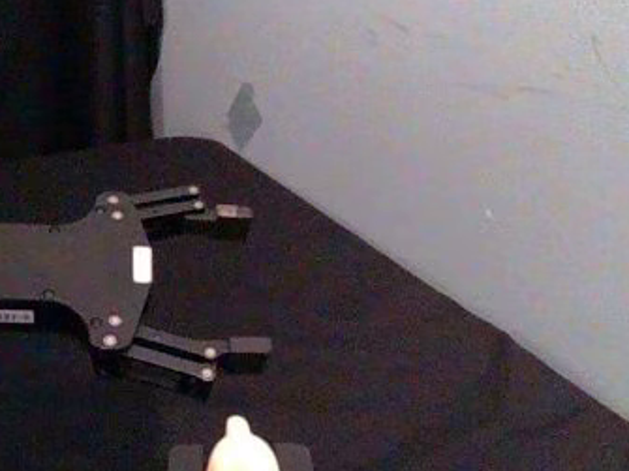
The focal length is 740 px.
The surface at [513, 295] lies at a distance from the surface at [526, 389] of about 7.4 cm.
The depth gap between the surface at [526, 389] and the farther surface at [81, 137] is 46.5 cm.
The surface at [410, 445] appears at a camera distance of 43.2 cm.
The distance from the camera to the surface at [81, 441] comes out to 40.1 cm.
